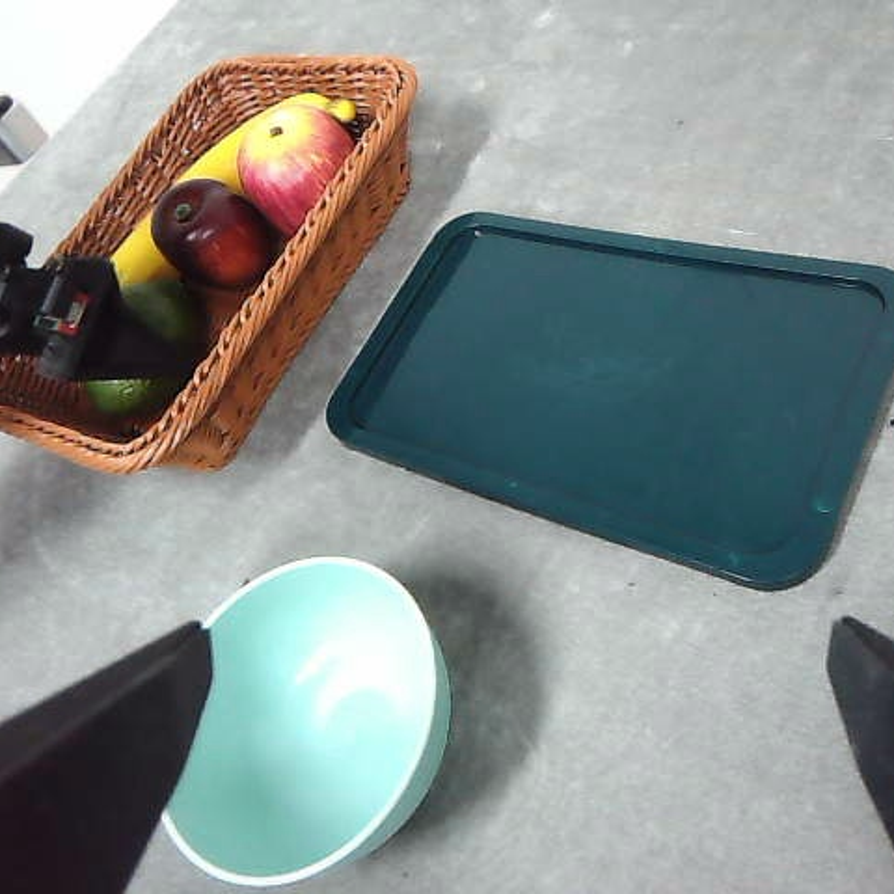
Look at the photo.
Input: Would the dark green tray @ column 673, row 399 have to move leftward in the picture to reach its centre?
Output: Yes
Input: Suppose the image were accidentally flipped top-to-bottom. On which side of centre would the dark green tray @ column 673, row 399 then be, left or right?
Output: Right
